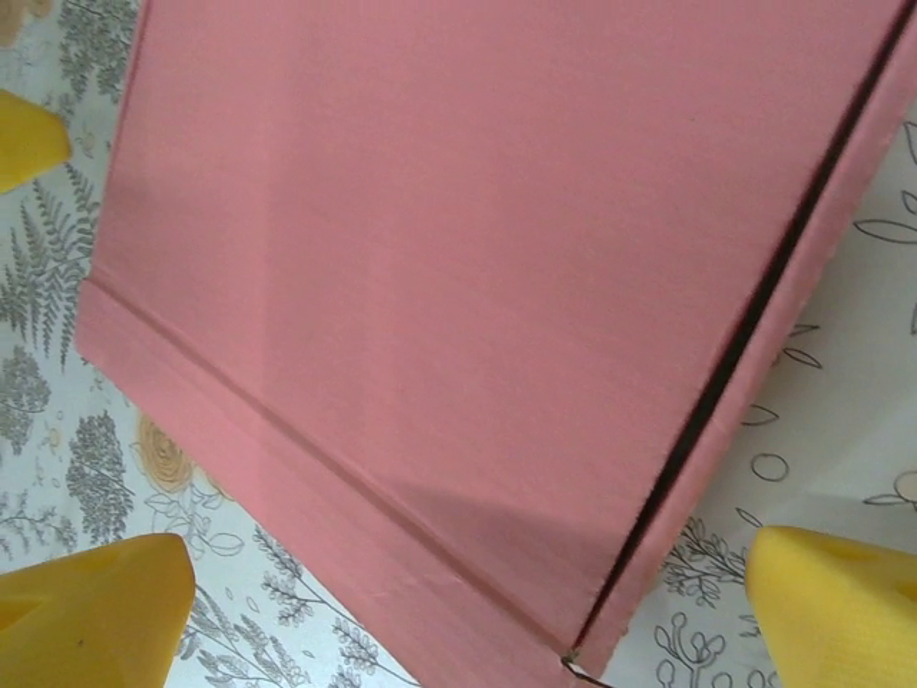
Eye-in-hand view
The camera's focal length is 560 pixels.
[request] What distance is the thin cardboard paper box at (453,273) from the robot's fingertips, in cm? A rough figure will do. Format: JSON
[reply] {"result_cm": 5}
